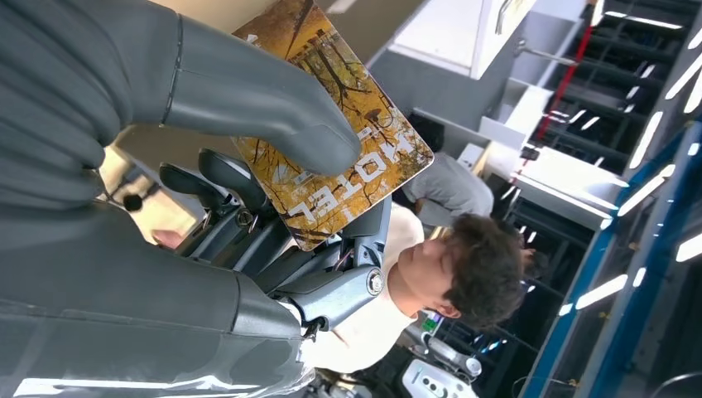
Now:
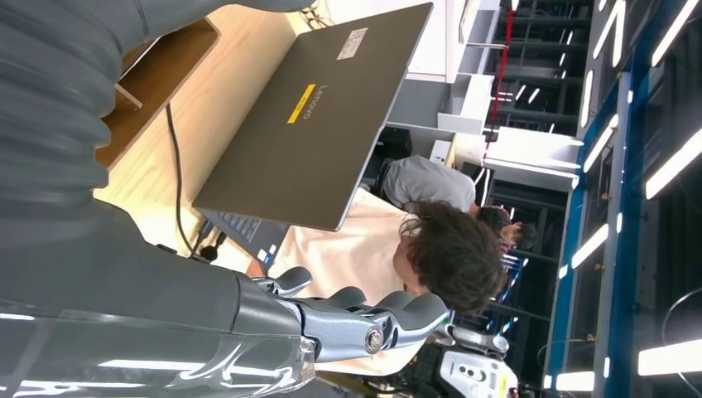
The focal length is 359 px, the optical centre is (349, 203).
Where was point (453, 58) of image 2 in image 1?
[483, 49]
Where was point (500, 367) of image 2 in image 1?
[465, 390]
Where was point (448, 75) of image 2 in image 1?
[474, 69]
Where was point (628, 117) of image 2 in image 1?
[685, 170]
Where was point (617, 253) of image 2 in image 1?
[627, 307]
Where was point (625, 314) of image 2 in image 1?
[616, 371]
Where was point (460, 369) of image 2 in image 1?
[424, 380]
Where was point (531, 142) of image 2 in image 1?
[572, 170]
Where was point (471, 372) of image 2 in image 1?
[434, 387]
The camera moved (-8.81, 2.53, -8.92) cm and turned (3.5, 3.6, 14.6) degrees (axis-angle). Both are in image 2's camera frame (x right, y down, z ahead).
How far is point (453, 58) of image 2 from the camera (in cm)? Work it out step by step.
Same point in image 1: (483, 49)
Lens distortion: small
Corrected for the turn = (483, 49) rotated by (-3.5, -3.6, -14.6) degrees = (417, 52)
Shift in x = 417 - 453 = -36 px
Pixels from centre = 417 - 349 = 68 px
Depth = (focal length * move right - pixels from centre * move ahead) / shift = (359 * (-8.81) - 68 * (-8.92)) / (-36) = (-3162.79 - (-606.56)) / (-36) = -2556.23 / (-36) = 71.0 cm
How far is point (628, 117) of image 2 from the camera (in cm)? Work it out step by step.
Same point in image 1: (685, 170)
Lens distortion: small
Corrected for the turn = (685, 170) rotated by (-3.5, -3.6, -14.6) degrees = (627, 117)
Shift in x = 627 - 628 = -1 px, too small to triangulate
Depth ≈ 444.1 cm
